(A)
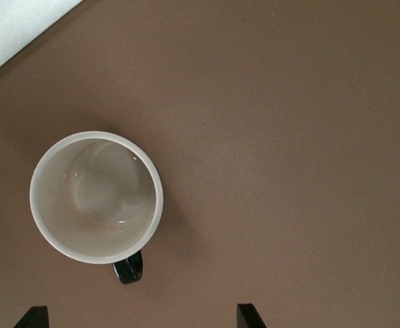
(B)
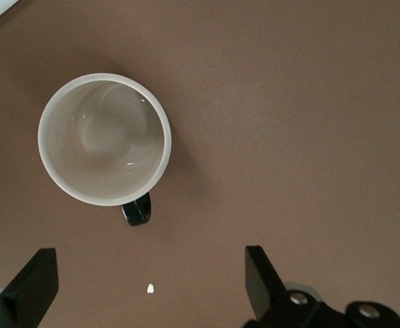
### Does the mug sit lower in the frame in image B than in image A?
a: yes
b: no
b: no

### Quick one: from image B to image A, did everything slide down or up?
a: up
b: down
b: down

